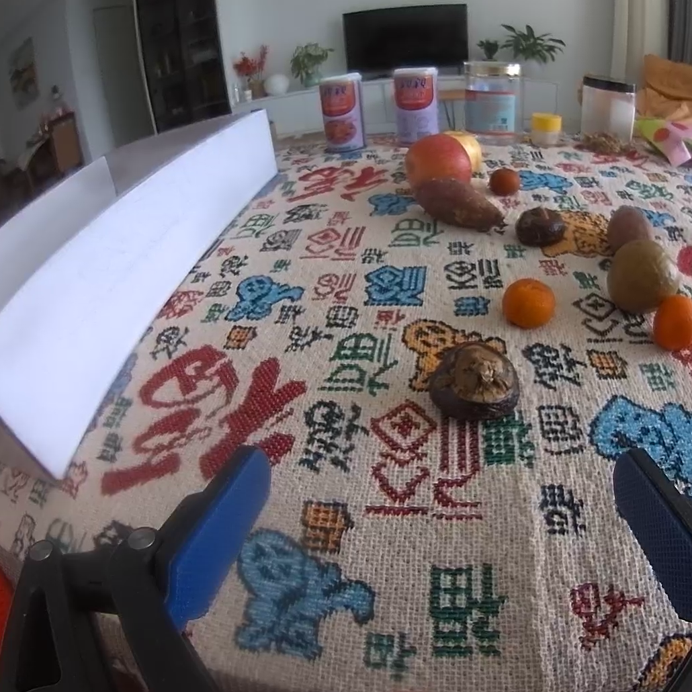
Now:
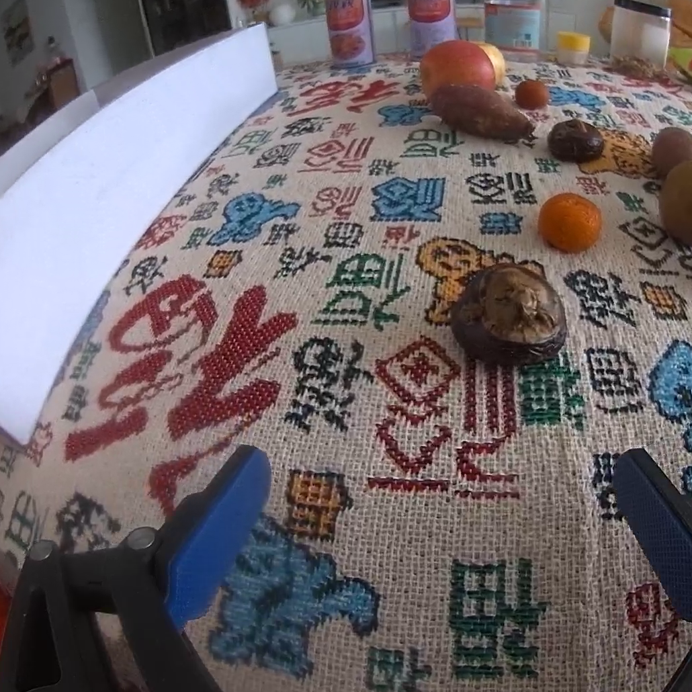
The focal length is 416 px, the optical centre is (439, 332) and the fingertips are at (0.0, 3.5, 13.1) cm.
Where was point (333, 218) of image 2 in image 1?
[333, 302]
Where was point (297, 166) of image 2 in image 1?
[300, 252]
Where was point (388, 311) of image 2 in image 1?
[380, 380]
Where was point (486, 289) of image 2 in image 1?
[455, 363]
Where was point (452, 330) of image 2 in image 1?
[430, 395]
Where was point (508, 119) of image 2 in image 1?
[481, 211]
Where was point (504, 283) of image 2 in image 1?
[469, 357]
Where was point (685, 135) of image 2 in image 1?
[637, 214]
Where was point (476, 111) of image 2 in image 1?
[453, 204]
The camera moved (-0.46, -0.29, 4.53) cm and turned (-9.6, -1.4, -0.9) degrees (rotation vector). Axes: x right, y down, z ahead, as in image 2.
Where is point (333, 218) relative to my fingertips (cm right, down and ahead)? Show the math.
Match in image 1: (333, 302)
Lens distortion: too large to triangulate
Depth by eye ≈ 22.5 cm
Right of the camera ≈ -6.0 cm
Down from the camera ≈ -6.5 cm
Offset = (right, down, depth) - fingertips = (-6.0, -6.5, 22.5) - (0.0, 3.5, 13.1) = (-6.0, -10.0, 9.4) cm
Between the fingers? no
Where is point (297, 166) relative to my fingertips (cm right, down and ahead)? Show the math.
Match in image 1: (300, 252)
Lens distortion: too large to triangulate
Depth by eye ≈ 27.6 cm
Right of the camera ≈ -10.4 cm
Down from the camera ≈ -12.2 cm
Offset = (right, down, depth) - fingertips = (-10.4, -12.2, 27.6) - (0.0, 3.5, 13.1) = (-10.4, -15.7, 14.5) cm
Between the fingers? no
